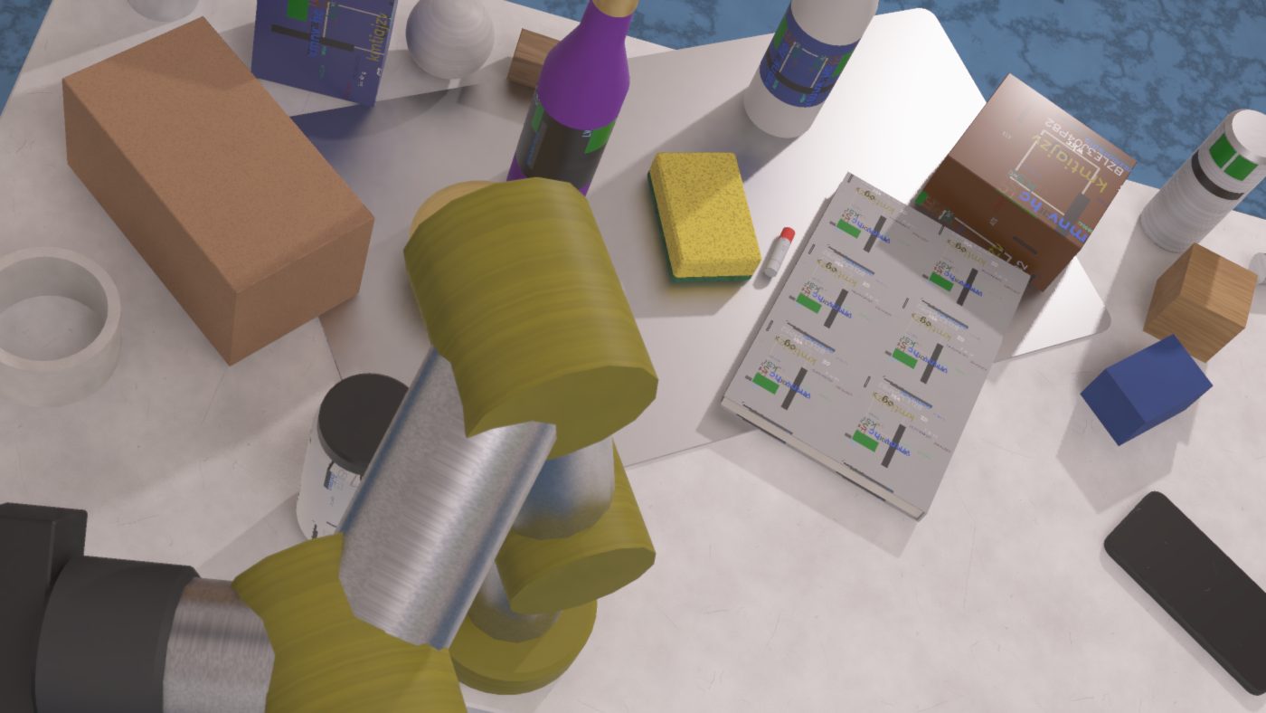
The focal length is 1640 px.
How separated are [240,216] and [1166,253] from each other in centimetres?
76.2

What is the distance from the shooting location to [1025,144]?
4.219ft

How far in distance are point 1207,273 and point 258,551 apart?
2.471 ft

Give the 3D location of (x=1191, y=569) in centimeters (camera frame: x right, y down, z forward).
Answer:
(40.9, 15.6, 120.0)

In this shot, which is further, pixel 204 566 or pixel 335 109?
pixel 335 109

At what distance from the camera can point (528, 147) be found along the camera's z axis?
3.795 feet

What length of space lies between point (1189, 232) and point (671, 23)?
1.076m

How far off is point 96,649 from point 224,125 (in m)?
0.492

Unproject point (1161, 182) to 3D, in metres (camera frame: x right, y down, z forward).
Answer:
(0.759, -0.250, 2.355)

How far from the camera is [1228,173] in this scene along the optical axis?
49.94 inches

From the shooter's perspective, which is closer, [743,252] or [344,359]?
[344,359]

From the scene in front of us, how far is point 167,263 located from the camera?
1079 mm

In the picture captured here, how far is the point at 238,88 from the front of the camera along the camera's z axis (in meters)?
1.084

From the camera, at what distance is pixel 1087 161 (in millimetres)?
1294

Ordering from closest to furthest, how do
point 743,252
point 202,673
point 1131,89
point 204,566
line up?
point 202,673 < point 204,566 < point 743,252 < point 1131,89

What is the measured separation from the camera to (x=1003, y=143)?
1280 millimetres

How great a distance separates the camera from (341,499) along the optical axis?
3.175ft
